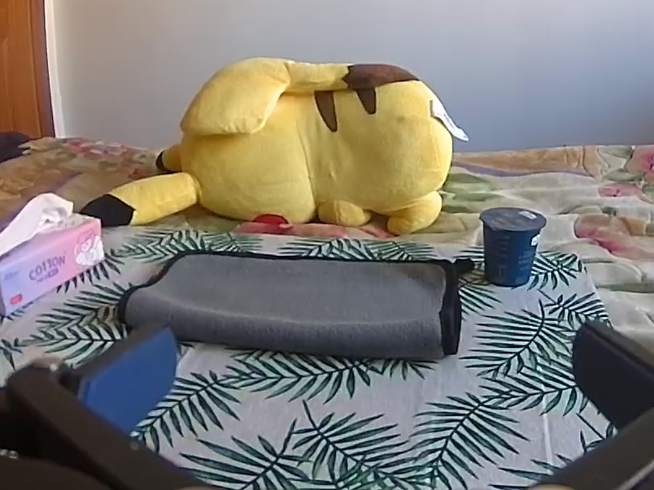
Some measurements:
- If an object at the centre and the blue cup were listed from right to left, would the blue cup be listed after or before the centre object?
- Before
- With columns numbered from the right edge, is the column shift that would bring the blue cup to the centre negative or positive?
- Positive
